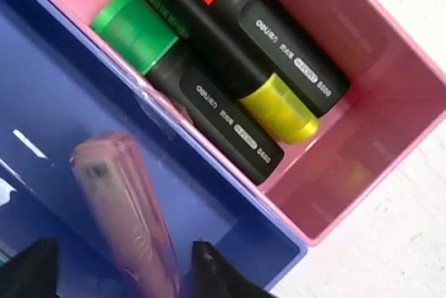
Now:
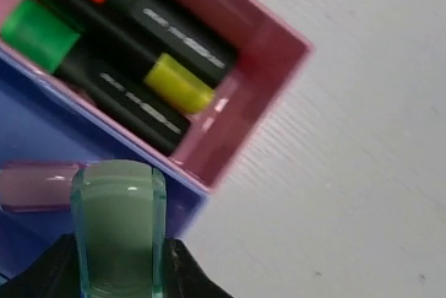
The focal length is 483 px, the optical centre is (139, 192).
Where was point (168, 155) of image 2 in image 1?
[257, 184]
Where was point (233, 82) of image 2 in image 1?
[336, 114]
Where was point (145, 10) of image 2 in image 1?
[257, 21]
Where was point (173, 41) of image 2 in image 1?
[281, 59]
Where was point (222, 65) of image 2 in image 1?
[329, 93]
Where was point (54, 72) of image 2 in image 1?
[145, 76]
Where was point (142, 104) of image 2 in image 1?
[235, 126]
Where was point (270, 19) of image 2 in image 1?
[418, 56]
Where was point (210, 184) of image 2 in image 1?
[312, 234]
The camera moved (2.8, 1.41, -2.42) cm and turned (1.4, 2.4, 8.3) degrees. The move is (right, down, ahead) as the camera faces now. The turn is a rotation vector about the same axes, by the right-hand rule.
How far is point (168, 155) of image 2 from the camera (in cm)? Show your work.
Same point in image 1: (257, 184)
Lens distortion: small
Without the rotation = (257, 184) rotated by (-1.4, -2.4, -8.3) degrees = (234, 180)
Shift in x = 234 - 168 = 66 px
Pixels from centre = 234 - 139 = 95 px
Depth = (focal length * move right - pixels from centre * move ahead) / shift = (483 * 2.8 - 95 * (-2.42)) / 66 = (1352.4 - (-229.9)) / 66 = 1582.3 / 66 = 24.0 cm
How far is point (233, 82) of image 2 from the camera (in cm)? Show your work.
Same point in image 1: (336, 114)
Lens distortion: small
Without the rotation = (336, 114) rotated by (-1.4, -2.4, -8.3) degrees = (300, 102)
Shift in x = 300 - 233 = 67 px
Pixels from centre = 300 - 139 = 161 px
Depth = (focal length * move right - pixels from centre * move ahead) / shift = (483 * 2.8 - 161 * (-2.42)) / 67 = (1352.4 - (-389.62)) / 67 = 1742.02 / 67 = 26.0 cm
